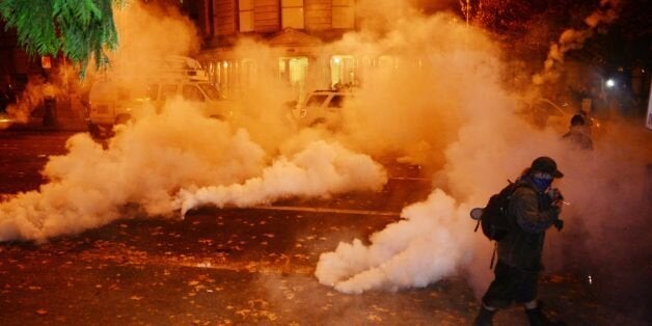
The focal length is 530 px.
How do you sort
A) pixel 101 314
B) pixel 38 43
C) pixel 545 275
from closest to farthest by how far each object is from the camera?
1. pixel 38 43
2. pixel 101 314
3. pixel 545 275

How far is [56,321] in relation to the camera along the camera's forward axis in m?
4.64

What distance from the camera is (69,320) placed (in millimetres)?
4664

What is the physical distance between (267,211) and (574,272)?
4.53 m

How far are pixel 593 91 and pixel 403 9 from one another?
8.37m

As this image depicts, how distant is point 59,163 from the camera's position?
843 centimetres

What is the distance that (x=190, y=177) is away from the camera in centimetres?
946

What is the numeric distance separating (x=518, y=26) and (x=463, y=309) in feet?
52.6

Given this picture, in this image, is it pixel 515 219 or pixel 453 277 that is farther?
pixel 453 277

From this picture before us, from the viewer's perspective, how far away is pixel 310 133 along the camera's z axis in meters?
14.9

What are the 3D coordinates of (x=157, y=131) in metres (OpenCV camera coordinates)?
(-3.09, -0.58, 9.68)

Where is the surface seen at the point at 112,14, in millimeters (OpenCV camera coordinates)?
(-1100, -768, 2727)

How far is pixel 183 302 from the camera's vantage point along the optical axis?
5.03 metres

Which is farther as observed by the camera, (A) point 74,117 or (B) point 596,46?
(A) point 74,117

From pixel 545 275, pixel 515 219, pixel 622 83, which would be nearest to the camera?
pixel 515 219

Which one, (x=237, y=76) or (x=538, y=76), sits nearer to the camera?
(x=538, y=76)

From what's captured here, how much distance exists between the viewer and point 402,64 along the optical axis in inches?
611

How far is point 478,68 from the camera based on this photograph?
38.0ft

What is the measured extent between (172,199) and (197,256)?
2.59 meters

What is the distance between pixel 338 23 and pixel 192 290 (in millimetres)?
22751

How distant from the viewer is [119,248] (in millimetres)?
6574

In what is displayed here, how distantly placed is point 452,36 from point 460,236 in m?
13.4

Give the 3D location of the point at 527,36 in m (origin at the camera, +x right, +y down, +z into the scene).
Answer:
(7.19, -4.49, 18.81)
